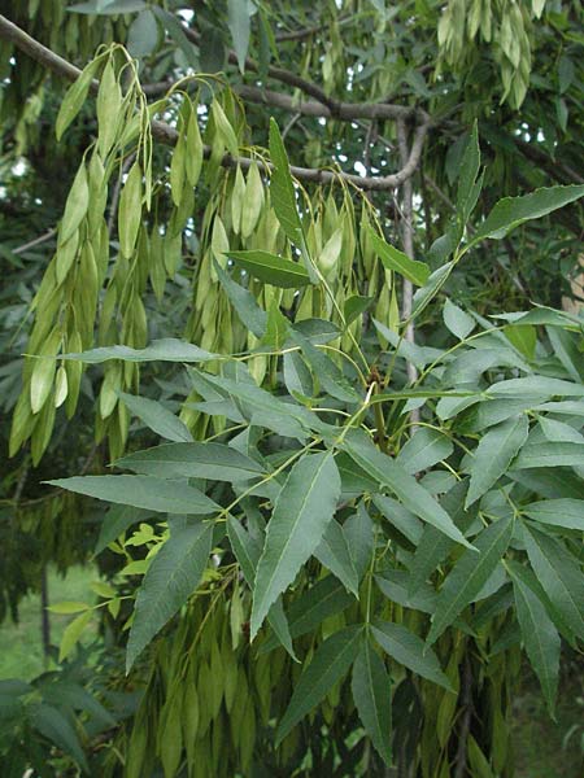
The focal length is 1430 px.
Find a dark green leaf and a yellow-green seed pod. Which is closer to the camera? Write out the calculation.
Dark green leaf: pixel (295, 528), depth ~ 45.9 cm
Yellow-green seed pod: pixel (108, 109), depth ~ 63.4 cm
Compare the depths: 45.9 < 63.4
Closer: dark green leaf
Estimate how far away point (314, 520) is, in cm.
46.2
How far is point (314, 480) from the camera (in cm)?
47.3
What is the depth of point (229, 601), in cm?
68.8
